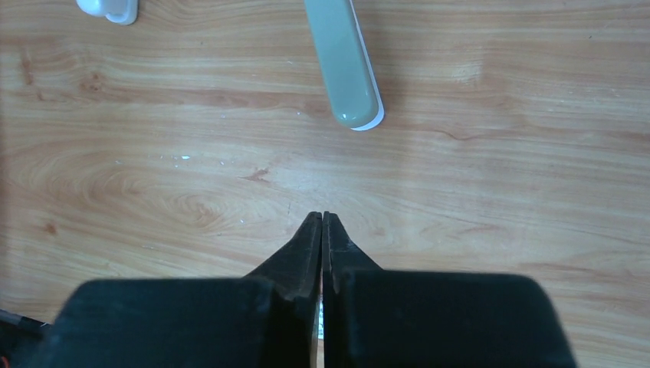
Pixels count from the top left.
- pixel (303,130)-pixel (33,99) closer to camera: Pixel (303,130).
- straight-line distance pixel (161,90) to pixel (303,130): 142 millimetres.
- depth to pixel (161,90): 297 millimetres.
